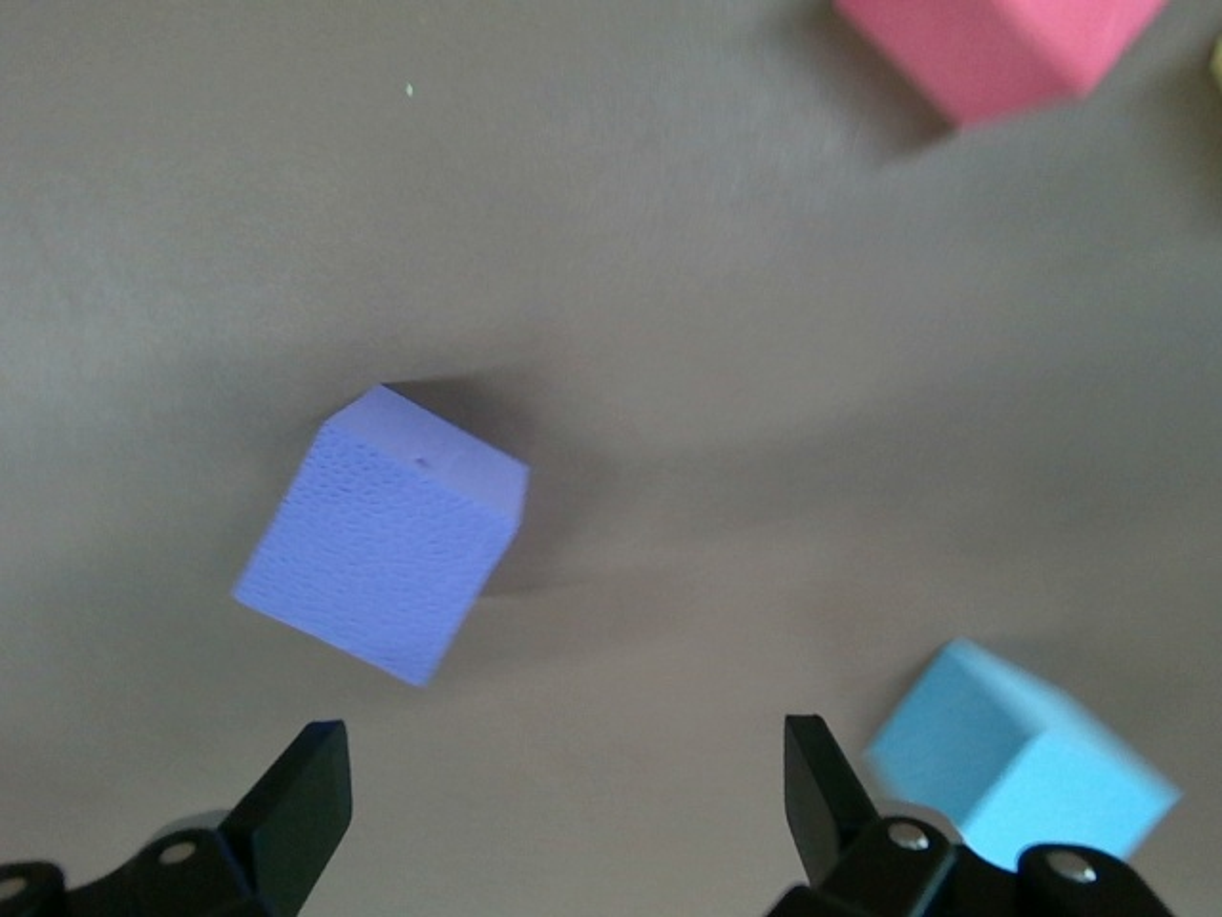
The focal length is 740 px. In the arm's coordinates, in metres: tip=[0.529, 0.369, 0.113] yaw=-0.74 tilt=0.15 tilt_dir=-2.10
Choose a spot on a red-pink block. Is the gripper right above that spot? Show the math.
Red-pink block: at (986, 58)
Going straight down, the gripper lands at: (572, 542)
Error right in the picture ≈ 0.117 m
Error up in the picture ≈ 0.153 m
Picture right, in the arm's axes = (cos(yaw), sin(yaw)) = (cos(-0.74), sin(-0.74)) = (0.738, -0.674)
Picture up, in the arm's axes = (-sin(yaw), cos(yaw)) = (0.674, 0.738)
Move = error right × picture right + error up × picture up = 0.117 × (0.738, -0.674) + 0.153 × (0.674, 0.738) = (0.189, 0.034) m
Target = tip + move = (0.529, 0.369) + (0.189, 0.034) = (0.718, 0.403) m
Distance to move = √(0.189² + 0.034²) = 0.192 m
Lined up (within 0.02 m)? 0.192 ≥ 0.02, so no
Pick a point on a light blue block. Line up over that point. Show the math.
Light blue block: at (986, 746)
Going straight down, the gripper lands at: (572, 542)
Error right in the picture ≈ 0.142 m
Error up in the picture ≈ -0.064 m
Picture right, in the arm's axes = (cos(yaw), sin(yaw)) = (cos(-0.74), sin(-0.74)) = (0.738, -0.674)
Picture up, in the arm's axes = (-sin(yaw), cos(yaw)) = (0.674, 0.738)
Move = error right × picture right + error up × picture up = 0.142 × (0.738, -0.674) + (-0.064) × (0.674, 0.738) = (0.062, -0.143) m
Target = tip + move = (0.529, 0.369) + (0.062, -0.143) = (0.591, 0.226) m
Distance to move = √(0.062² + (-0.143)²) = 0.156 m
Lined up before moving (within 0.02 m)? 0.156 ≥ 0.02, so no
